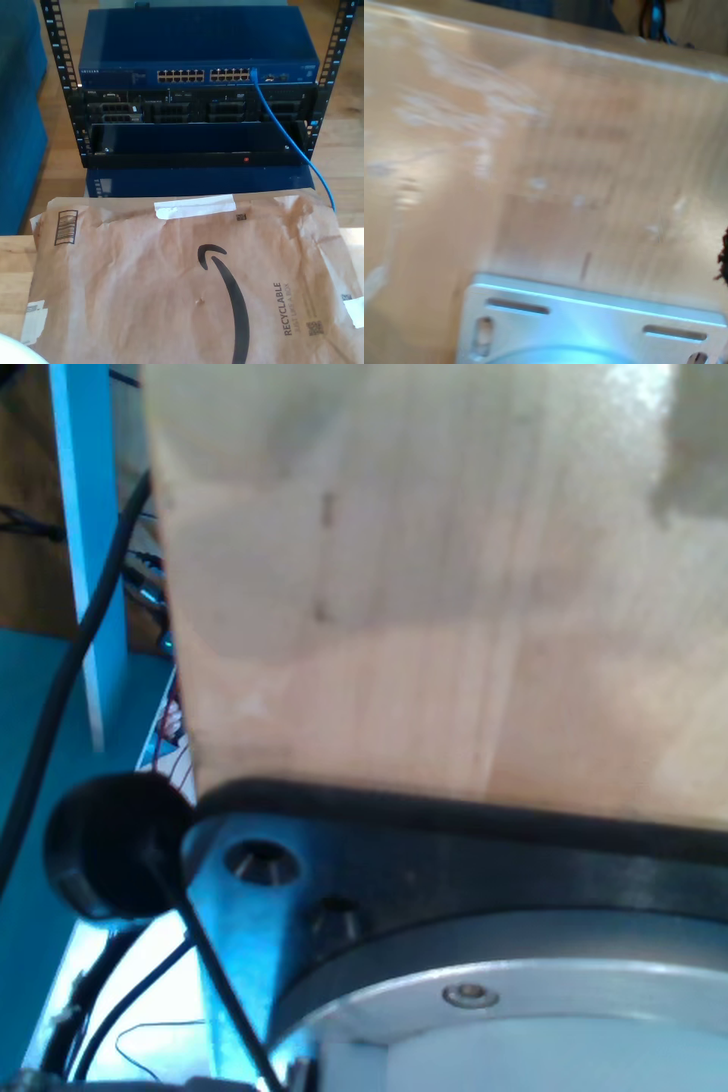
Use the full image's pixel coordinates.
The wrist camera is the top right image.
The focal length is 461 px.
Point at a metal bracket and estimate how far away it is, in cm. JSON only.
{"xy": [588, 319], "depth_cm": 22.4}
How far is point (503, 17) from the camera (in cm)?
18.3
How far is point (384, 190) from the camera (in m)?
0.205
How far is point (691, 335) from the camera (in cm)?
22.8
